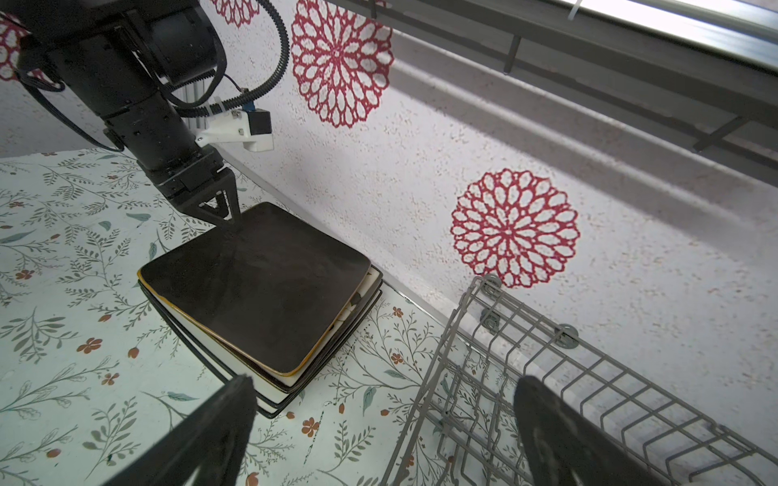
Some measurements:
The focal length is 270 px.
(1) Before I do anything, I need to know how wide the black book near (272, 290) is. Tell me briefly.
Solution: The black book near (272, 290) is approximately 21.0 cm in width.
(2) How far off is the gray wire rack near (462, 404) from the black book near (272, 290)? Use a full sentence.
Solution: Between the black book near (272, 290) and the gray wire rack near (462, 404), the distance is 27.6 cm.
